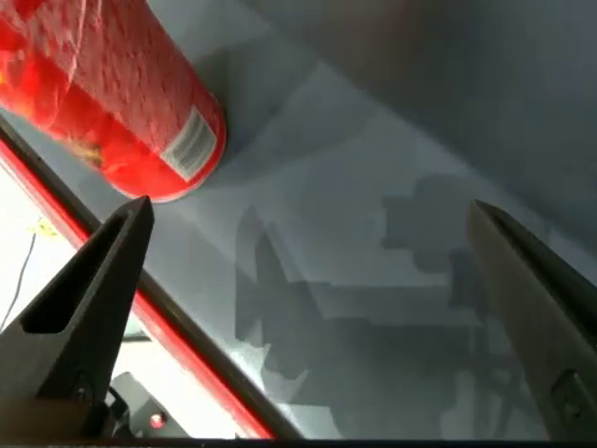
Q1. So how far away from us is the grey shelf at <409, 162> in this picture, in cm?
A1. 21.2 centimetres from the camera.

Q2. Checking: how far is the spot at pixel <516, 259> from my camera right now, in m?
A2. Somewhere near 0.099 metres.

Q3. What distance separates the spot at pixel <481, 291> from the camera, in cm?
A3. It's roughly 19.1 centimetres from the lens.

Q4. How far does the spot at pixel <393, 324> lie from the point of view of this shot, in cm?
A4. Somewhere near 19.0 centimetres.

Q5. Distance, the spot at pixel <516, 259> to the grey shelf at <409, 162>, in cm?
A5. About 12.0 centimetres, straight-line.

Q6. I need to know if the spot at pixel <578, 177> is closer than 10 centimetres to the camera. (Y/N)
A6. N

